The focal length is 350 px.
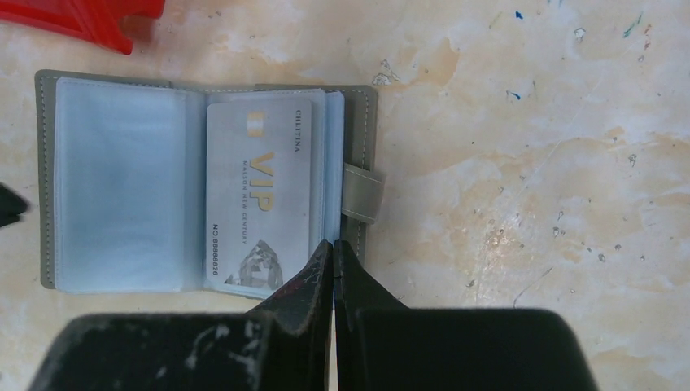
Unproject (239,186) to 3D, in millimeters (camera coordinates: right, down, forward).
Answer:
(-49, -5, 162)

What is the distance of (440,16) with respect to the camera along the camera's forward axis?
0.155m

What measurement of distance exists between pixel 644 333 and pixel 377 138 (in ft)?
0.457

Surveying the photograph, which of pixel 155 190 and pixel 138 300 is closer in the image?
pixel 155 190

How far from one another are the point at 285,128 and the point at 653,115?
6.01 inches

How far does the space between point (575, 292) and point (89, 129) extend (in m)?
0.225

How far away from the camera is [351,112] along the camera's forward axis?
0.536ft

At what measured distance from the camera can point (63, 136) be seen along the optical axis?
15.5 cm

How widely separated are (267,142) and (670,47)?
0.170 meters

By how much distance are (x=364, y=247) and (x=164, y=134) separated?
0.106 metres

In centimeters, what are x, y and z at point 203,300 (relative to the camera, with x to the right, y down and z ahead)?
(-7.4, 5.4, 18.2)

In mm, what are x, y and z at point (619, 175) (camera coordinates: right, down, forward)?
(114, -9, 145)

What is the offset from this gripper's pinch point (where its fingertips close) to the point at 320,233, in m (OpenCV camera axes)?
(-0.007, -0.005, 0.001)

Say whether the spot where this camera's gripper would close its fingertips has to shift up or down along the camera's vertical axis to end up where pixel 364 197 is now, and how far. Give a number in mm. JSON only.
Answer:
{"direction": "up", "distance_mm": 21}

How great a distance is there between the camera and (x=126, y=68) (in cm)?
18.5

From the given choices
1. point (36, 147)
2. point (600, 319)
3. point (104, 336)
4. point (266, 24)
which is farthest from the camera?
point (36, 147)

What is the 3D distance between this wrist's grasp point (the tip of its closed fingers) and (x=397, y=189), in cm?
3.9

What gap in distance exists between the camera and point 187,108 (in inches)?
6.38

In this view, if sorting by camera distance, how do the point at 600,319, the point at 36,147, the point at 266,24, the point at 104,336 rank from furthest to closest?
1. the point at 36,147
2. the point at 266,24
3. the point at 600,319
4. the point at 104,336

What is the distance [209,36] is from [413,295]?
0.530 feet

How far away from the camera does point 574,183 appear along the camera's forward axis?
0.148 metres

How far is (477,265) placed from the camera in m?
0.157

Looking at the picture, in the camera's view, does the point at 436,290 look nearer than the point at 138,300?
Yes

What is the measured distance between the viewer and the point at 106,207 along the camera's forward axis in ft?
0.526

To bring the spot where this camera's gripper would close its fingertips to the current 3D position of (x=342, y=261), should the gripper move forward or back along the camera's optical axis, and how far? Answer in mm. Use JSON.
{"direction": "back", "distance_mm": 35}

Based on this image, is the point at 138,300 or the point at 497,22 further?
the point at 138,300

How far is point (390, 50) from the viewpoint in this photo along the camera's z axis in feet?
0.525
